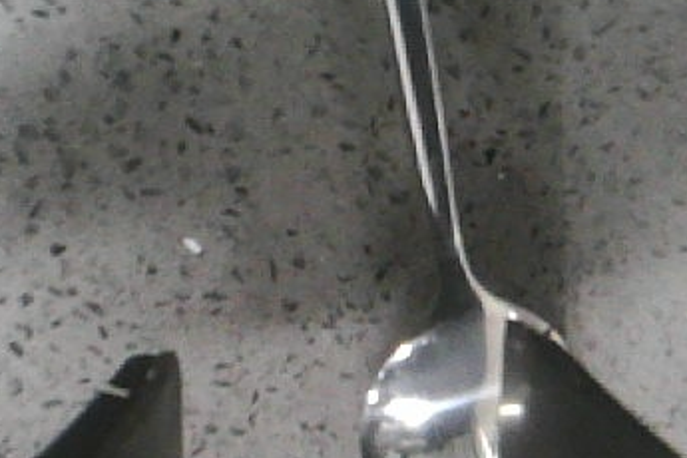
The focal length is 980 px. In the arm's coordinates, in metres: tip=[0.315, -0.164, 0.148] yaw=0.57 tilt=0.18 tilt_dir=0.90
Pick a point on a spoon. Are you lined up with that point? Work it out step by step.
Spoon: pixel (437, 411)
Where the gripper would land: (310, 291)
Error right in the picture ≈ 0.020 m
Error up in the picture ≈ -0.020 m
Picture right, in the arm's axes = (cos(yaw), sin(yaw)) = (cos(0.57), sin(0.57)) = (0.842, 0.540)
Picture up, in the arm's axes = (-sin(yaw), cos(yaw)) = (-0.540, 0.842)
Move = error right × picture right + error up × picture up = 0.020 × (0.842, 0.540) + (-0.020) × (-0.540, 0.842) = (0.028, -0.006) m
Goal = tip + move = (0.315, -0.164) + (0.028, -0.006) = (0.343, -0.170) m
Distance to move = √(0.028² + (-0.006)²) = 0.029 m
Lined up (within 0.02 m)? 0.029 ≥ 0.02, so no
